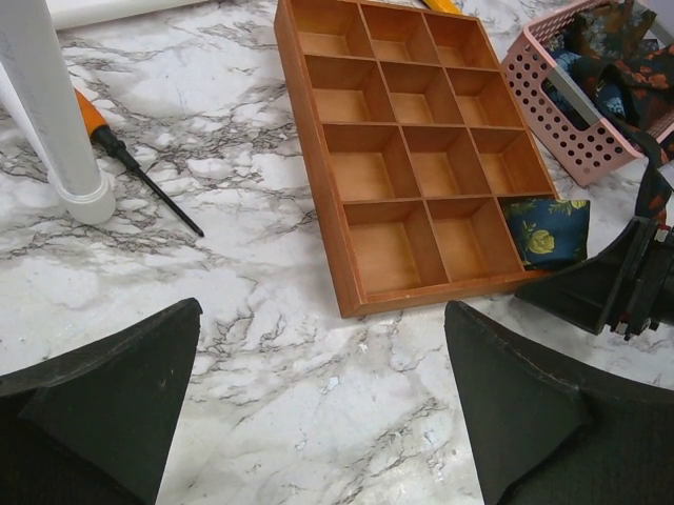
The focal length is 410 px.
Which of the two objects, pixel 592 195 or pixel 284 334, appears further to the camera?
pixel 592 195

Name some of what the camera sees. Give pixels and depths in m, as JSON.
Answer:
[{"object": "white pipe", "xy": [47, 105], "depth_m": 0.208}, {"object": "orange-handled screwdriver", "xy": [138, 174], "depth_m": 0.348}]

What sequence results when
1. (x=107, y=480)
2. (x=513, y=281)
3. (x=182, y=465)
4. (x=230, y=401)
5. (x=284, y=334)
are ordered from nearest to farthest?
(x=107, y=480), (x=182, y=465), (x=230, y=401), (x=284, y=334), (x=513, y=281)

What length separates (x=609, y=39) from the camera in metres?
0.546

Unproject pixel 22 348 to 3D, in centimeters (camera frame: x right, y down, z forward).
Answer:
(-22.1, 6.3, 28.3)

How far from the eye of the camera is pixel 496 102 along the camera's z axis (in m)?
0.506

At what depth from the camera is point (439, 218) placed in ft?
1.419

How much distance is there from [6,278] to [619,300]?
476 millimetres

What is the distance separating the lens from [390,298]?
335mm

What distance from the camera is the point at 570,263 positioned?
38.3 cm

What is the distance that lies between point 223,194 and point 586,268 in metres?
0.325

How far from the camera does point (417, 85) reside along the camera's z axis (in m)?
0.485

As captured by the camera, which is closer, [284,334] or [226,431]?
[226,431]

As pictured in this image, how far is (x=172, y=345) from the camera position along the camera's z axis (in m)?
0.124

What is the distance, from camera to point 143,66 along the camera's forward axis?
0.397 m

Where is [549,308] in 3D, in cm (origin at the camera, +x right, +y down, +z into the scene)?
(19.2, 4.7, 37.7)

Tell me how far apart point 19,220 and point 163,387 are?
28.3 centimetres

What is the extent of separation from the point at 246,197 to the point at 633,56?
0.596 metres
